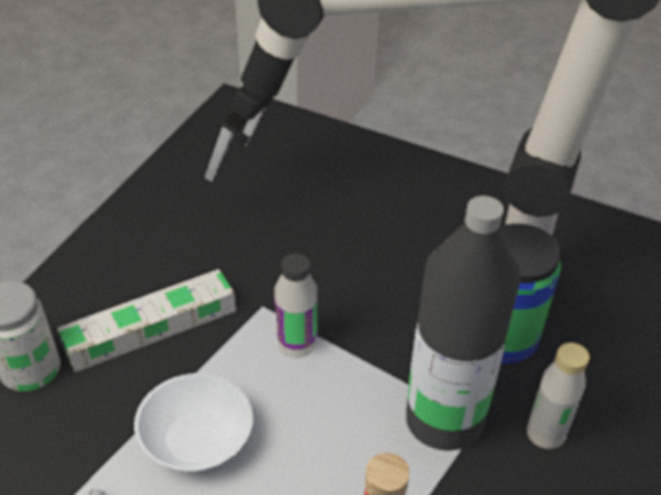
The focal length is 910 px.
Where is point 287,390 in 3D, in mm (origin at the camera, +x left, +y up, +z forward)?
(49, -163, 1028)

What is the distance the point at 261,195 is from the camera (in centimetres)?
126.9

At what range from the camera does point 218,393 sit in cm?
99.7

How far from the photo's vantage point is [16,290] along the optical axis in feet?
3.191

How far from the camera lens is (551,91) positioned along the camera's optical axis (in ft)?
3.117

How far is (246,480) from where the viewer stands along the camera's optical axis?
0.942m

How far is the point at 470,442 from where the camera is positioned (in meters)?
0.972

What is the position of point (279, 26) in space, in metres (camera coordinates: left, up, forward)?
(0.055, 0.236, 1.009)

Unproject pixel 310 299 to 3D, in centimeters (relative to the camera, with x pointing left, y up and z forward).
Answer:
(2.2, -5.8, 100.2)

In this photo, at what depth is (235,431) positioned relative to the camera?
0.973 metres

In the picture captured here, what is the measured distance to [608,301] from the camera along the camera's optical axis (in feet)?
3.731

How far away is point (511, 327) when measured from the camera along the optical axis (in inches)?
39.81
